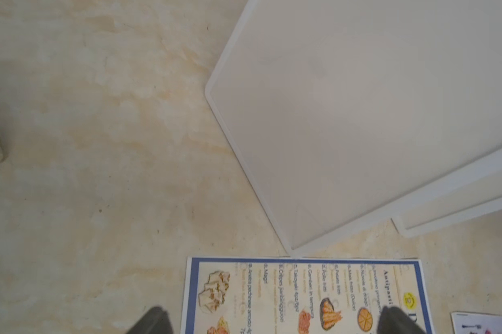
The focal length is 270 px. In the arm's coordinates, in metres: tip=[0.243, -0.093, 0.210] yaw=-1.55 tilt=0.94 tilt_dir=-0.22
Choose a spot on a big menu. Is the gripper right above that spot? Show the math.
Big menu: at (287, 324)
Where the gripper would land: (203, 303)
Gap right in the picture ~ 0.087 m
Gap up in the picture ~ -0.019 m
Picture right, in the arm's axes = (cos(yaw), sin(yaw)) = (cos(-1.55), sin(-1.55)) = (0.021, -1.000)
Picture up, in the arm's axes = (-sin(yaw), cos(yaw)) = (1.000, 0.021)
Move = gap right * picture right + gap up * picture up = 0.087 * (0.021, -1.000) + (-0.019) * (1.000, 0.021) = (-0.017, -0.087) m
Target = tip + move = (0.243, -0.093) + (-0.017, -0.087) = (0.226, -0.180) m
Distance to move = sqrt((-0.017)**2 + (-0.087)**2) = 0.089 m
Lined up (within 0.02 m)? 0.089 >= 0.02, so no
